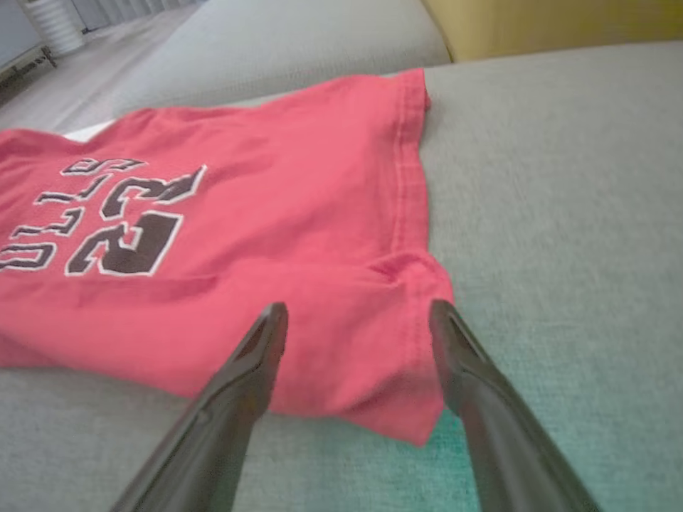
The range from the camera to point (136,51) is 240.4 centimeters.
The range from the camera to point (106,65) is 228.2 centimeters.
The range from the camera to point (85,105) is 178.9 centimeters.
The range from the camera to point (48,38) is 263.3 centimeters.
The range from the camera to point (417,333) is 12.4 centimeters.
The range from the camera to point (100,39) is 298.9 centimeters.
